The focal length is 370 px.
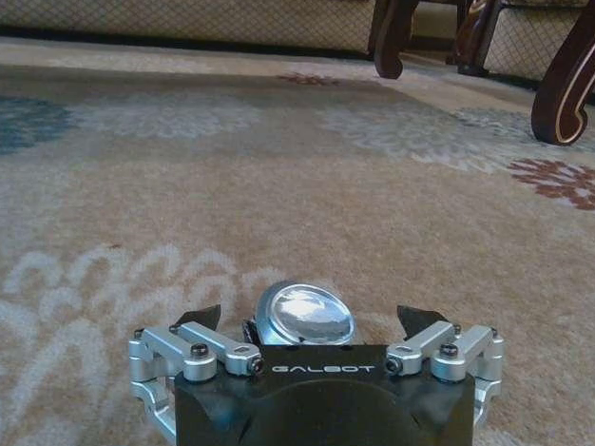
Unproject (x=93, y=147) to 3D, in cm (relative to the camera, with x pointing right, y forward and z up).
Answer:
(-27.6, 49.9, 10.2)

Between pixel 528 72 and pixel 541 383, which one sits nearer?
pixel 541 383

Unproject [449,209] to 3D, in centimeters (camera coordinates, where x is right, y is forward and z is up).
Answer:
(17.4, 43.0, 1.5)

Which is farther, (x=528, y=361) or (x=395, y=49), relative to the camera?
(x=395, y=49)

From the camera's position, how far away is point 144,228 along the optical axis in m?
0.339

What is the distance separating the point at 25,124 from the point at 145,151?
8.78 inches

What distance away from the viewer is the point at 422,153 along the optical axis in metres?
0.602

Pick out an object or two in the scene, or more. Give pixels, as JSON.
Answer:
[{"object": "foil ball", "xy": [304, 314]}]

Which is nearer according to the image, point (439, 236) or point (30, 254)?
point (30, 254)

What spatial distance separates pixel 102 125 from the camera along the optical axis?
0.588 m

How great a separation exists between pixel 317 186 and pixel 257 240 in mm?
143

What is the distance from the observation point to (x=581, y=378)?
23.7cm

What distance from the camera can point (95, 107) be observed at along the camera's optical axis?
0.673 meters

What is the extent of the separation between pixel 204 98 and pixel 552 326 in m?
0.744

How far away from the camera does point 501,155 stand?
637 mm

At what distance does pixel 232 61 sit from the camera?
1.346 m

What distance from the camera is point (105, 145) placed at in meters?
0.514

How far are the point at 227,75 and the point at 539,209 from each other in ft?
2.921
